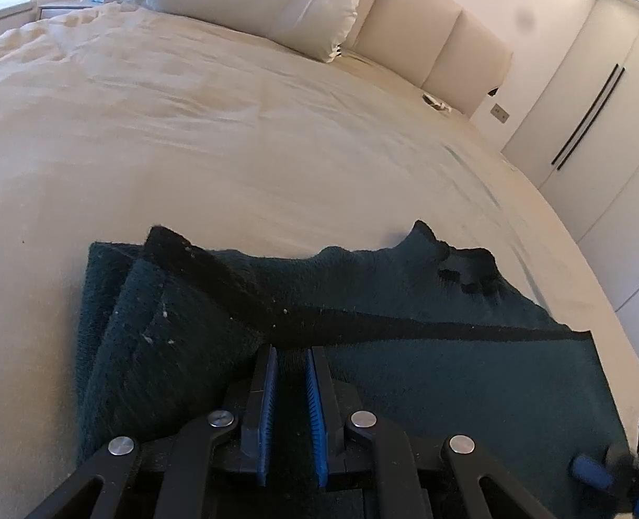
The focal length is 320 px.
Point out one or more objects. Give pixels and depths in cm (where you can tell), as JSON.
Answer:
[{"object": "cream bed", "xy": [140, 157]}, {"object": "dark green towel-like cloth", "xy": [428, 366], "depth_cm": 17.0}]

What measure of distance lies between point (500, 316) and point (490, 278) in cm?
4.3

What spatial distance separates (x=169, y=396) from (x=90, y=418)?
2.6 cm

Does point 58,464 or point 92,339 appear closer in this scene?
point 58,464

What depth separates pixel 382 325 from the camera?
0.173 metres

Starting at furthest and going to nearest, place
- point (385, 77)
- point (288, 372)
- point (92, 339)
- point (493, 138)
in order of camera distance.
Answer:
point (493, 138) → point (385, 77) → point (288, 372) → point (92, 339)

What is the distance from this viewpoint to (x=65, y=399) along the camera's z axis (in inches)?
3.03

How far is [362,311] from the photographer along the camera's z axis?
0.171 metres

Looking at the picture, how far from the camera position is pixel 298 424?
0.111 meters

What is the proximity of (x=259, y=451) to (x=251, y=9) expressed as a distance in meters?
0.985

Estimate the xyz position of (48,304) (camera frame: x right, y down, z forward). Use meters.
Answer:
(-0.105, 0.017, 0.093)

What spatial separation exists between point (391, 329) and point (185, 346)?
117 millimetres

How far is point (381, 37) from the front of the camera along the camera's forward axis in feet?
4.806

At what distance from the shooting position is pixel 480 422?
0.160 m

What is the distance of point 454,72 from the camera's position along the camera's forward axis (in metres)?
1.689

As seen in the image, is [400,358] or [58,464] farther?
[400,358]

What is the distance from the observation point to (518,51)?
1750 millimetres

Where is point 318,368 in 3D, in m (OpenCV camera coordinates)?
(0.000, 0.037, 0.106)
